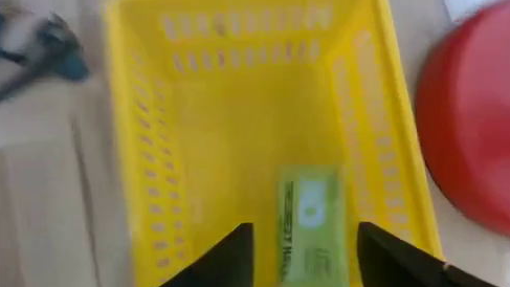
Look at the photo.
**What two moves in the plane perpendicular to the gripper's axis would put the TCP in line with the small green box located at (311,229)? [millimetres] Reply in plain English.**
Shift 4 millimeters right and 21 millimeters down.

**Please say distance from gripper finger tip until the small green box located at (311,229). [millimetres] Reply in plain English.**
Looks like 52 millimeters.

